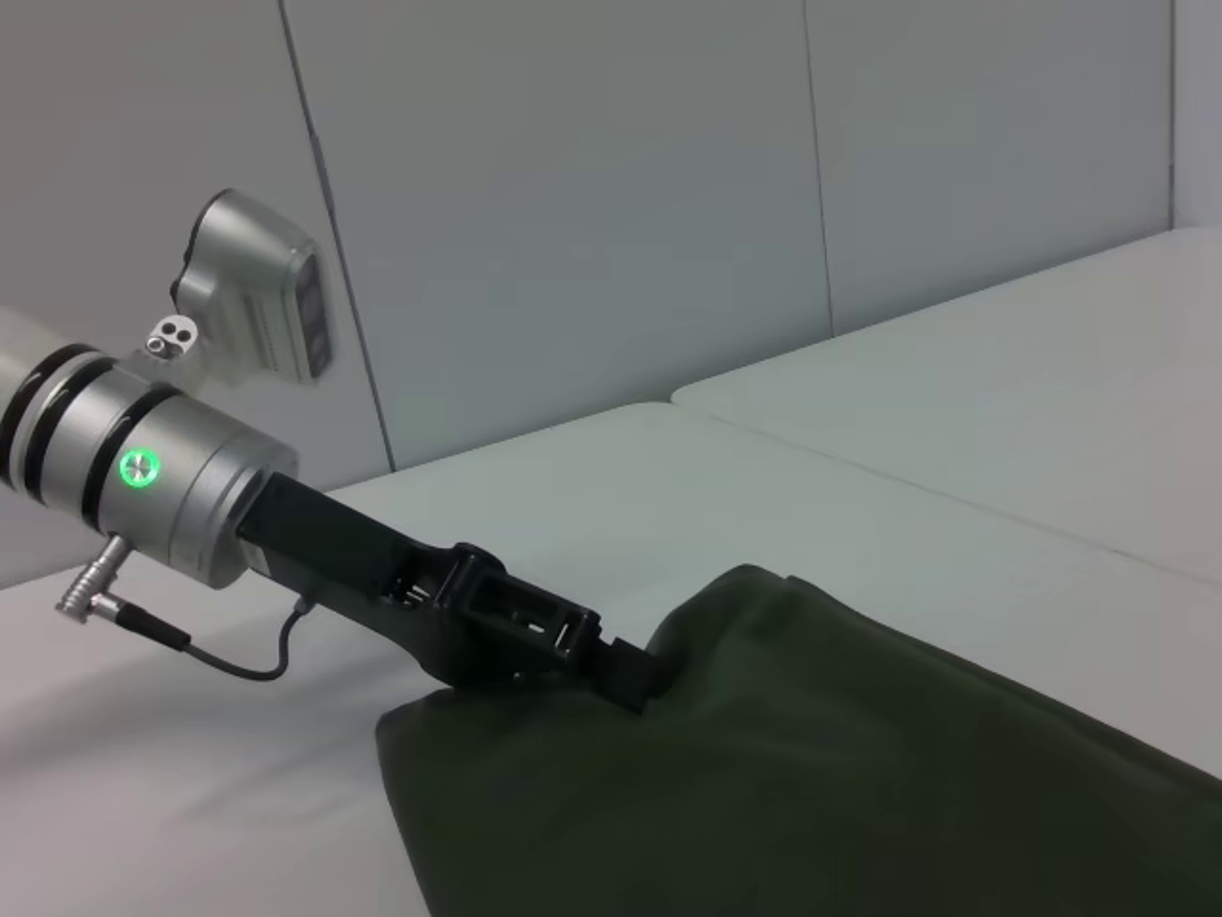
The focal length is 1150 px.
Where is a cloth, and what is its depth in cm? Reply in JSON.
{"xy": [825, 765], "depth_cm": 39.1}
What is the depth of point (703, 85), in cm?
84.8
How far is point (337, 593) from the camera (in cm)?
44.1
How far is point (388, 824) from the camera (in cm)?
41.6
